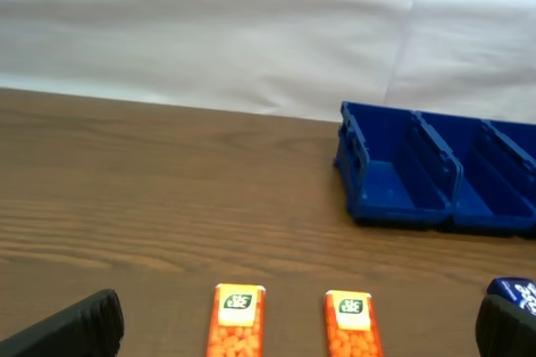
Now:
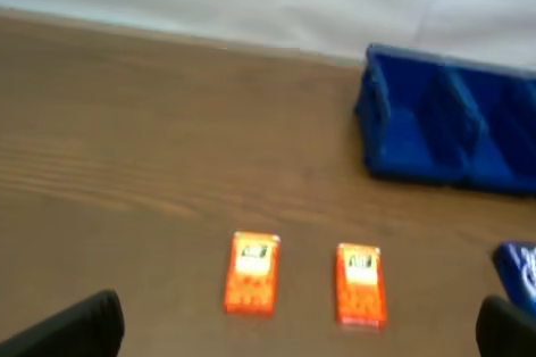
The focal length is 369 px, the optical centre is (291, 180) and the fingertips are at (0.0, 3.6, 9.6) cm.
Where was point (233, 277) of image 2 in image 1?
[216, 331]
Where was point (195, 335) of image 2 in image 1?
out of view
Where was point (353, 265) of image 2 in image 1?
[344, 311]
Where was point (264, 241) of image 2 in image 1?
[247, 291]
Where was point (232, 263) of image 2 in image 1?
[214, 316]
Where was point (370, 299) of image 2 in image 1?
[365, 346]
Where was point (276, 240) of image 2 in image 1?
[261, 290]
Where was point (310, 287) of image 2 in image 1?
[299, 338]
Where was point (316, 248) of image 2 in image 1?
[304, 297]
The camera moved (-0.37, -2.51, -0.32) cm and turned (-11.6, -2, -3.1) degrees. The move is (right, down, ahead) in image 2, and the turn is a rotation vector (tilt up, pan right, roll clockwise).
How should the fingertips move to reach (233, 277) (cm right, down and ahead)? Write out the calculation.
In image 1: (216, 331)
Lens distortion: small
With the camera's turn undone = (216, 331) rotated by (11.6, 2, 3.1) degrees = (228, 245)
Disparity in y = 245 - 277 = -32 px
Pixels from centre = 245 - 180 = 65 px
Depth = (focal length × move down - pixels from centre × move ahead) / disparity = (369 × (-2.51) - 65 × (-0.32)) / (-32) = (-926.19 - (-20.8)) / (-32) = -905.39 / (-32) = 28.3 cm
Right of the camera = (x - centre x) × depth / focal length = (233 - 291) × 28.3 / 369 = -4.4 cm
Down from the camera = (y - centre y) × depth / focal length = (277 - 180) × 28.3 / 369 = 7.4 cm
Offset = (right, down, depth) - fingertips = (-4.4, 7.4, 28.3) - (0.0, 3.6, 9.6) = (-4.4, 3.8, 18.7) cm
Between the fingers? no
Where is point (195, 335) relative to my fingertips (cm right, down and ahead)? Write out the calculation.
In image 1: out of view, so can't triangulate
Depth by eye ≈ 25.9 cm
Right of the camera = (x - centre x) × depth / focal length = (195 - 291) × 25.9 / 369 = -6.7 cm
Down from the camera = (y - centre y) × depth / focal length = (335 - 180) × 25.9 / 369 = 10.9 cm
Offset = (right, down, depth) - fingertips = (-6.7, 10.9, 25.9) - (0.0, 3.6, 9.6) = (-6.7, 7.3, 16.3) cm
Between the fingers? no
